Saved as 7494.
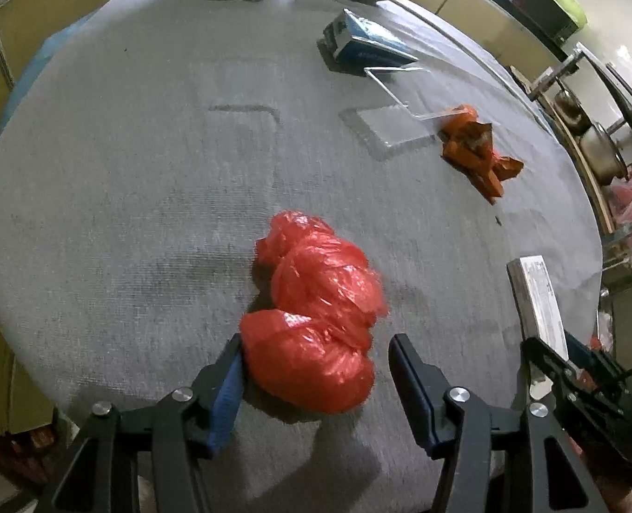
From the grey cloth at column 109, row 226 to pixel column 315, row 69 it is 20.7 centimeters.
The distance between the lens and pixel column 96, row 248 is 11.7 centimeters.
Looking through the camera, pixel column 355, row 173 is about 18.2 centimeters away.
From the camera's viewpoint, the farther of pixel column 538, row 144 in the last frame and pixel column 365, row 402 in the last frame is pixel column 538, row 144 in the last frame.
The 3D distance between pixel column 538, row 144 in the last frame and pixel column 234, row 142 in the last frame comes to 46.5 centimeters.
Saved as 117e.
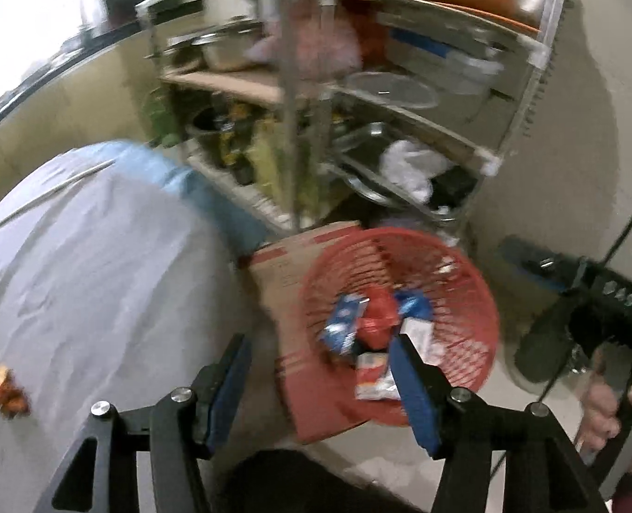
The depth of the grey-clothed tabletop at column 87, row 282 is 25.3 centimeters.
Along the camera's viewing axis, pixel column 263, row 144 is 69.3 centimeters out.
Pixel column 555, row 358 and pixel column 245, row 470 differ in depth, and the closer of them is pixel column 245, row 470.
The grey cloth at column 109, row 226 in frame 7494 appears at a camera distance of 12.3 centimeters.
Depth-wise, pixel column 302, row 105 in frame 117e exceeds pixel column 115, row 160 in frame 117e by 12.1 centimeters.
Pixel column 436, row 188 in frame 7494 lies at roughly 20.2 centimeters from the camera.
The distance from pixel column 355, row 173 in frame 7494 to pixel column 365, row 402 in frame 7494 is 14.0 centimeters.
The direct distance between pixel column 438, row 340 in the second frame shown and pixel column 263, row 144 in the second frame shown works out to 60.9 centimeters.
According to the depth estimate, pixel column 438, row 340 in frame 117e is 35.5 centimeters from the camera.
